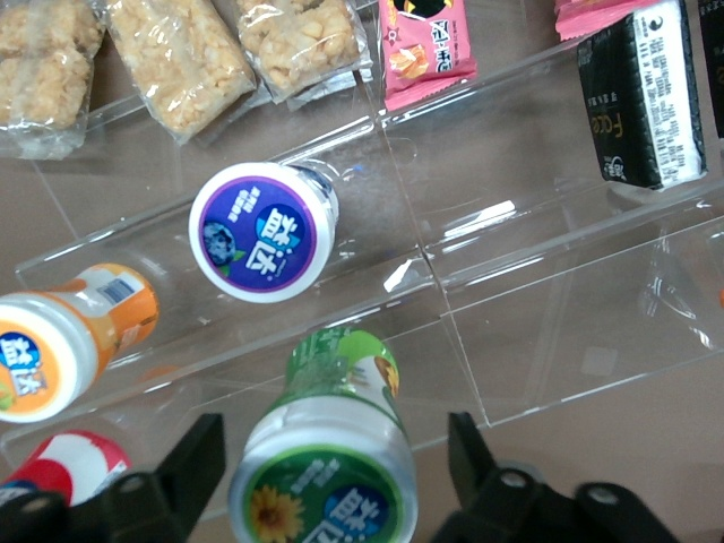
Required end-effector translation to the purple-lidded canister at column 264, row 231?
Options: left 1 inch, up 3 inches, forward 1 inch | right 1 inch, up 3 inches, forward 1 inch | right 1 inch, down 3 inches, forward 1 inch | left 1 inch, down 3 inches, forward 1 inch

left 1 inch, up 3 inches, forward 1 inch

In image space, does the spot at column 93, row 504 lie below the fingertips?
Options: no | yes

yes

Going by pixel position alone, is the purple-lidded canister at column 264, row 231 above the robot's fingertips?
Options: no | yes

yes

